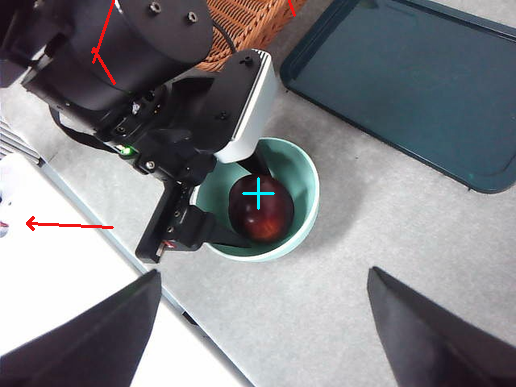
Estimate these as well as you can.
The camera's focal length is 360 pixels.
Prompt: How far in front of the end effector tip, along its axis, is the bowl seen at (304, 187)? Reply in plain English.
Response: Roughly 22.1 cm ahead of the tips.

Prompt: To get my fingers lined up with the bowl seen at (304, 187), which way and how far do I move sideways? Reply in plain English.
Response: 3.8 cm to the right.

